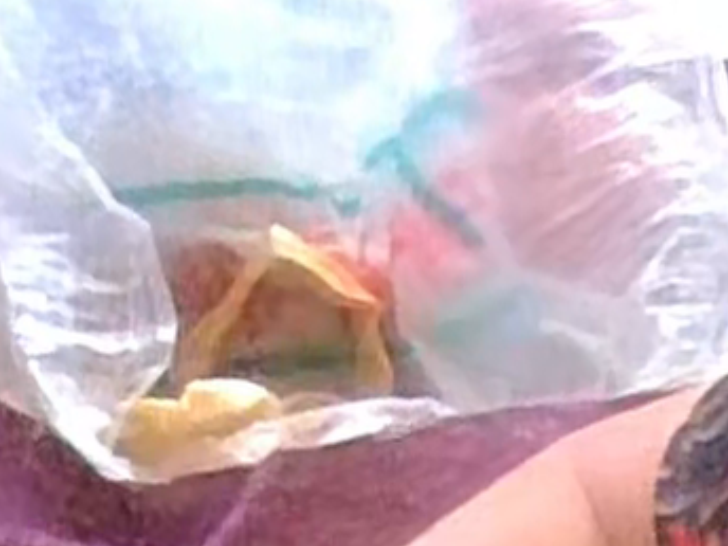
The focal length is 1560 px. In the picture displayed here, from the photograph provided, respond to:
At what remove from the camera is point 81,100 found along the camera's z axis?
0.625m

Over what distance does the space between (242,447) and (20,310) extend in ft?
0.284

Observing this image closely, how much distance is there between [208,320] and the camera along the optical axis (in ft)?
2.193

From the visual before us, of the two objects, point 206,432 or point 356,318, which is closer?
point 206,432

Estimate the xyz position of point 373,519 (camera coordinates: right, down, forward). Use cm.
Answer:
(0.3, 7.2, 46.0)

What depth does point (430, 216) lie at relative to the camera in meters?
0.599

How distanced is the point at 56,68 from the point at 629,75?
0.224 m

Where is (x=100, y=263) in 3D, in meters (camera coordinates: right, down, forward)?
(-0.093, -0.003, 0.549)

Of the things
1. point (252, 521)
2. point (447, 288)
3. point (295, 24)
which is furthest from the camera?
point (295, 24)

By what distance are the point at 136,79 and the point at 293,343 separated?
127mm

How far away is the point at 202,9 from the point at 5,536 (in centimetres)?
24.4

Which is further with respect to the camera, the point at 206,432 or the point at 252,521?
the point at 206,432

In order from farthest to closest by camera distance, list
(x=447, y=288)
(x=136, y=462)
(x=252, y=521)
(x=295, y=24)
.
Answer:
(x=295, y=24), (x=447, y=288), (x=136, y=462), (x=252, y=521)

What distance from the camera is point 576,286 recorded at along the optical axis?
1.989 ft

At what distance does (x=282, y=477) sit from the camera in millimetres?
456

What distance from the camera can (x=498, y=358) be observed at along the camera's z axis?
2.085ft

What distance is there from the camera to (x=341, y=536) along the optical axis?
460 mm

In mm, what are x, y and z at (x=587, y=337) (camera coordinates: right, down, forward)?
(89, 25, 627)

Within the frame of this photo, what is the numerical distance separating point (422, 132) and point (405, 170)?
19 mm

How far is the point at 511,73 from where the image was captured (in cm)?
58.7

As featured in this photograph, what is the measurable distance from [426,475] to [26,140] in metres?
0.181

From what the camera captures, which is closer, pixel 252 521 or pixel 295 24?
pixel 252 521

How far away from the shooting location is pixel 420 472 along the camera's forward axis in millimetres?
464
